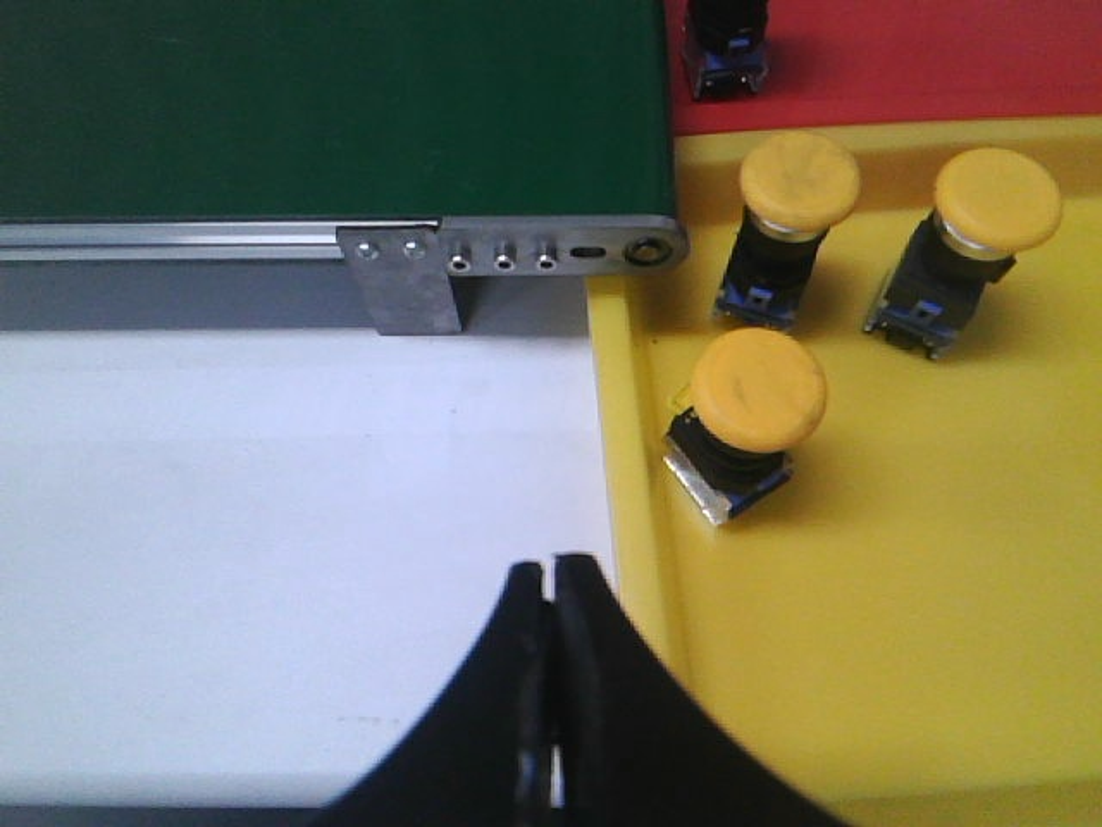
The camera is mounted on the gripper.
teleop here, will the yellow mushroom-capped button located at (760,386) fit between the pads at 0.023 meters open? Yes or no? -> no
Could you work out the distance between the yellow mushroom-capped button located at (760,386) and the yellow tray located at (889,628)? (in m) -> 0.105 meters
